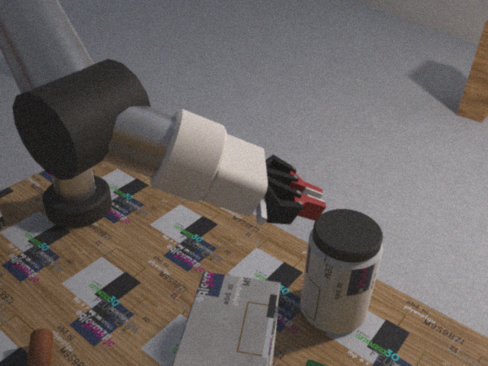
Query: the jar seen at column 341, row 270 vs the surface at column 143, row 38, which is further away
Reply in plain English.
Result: The surface at column 143, row 38 is farther.
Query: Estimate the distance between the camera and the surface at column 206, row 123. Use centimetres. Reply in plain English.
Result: Estimated at 42.2 cm.
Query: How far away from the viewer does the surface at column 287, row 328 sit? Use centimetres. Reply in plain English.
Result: The depth is 59.6 cm.
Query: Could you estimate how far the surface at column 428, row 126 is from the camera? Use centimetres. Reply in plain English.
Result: 242.9 cm from the camera.
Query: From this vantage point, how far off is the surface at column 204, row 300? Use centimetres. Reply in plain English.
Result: Depth: 38.2 cm.
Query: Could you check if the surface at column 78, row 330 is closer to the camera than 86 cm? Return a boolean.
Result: True
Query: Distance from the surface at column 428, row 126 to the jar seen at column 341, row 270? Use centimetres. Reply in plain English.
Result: About 210.6 cm, straight-line.
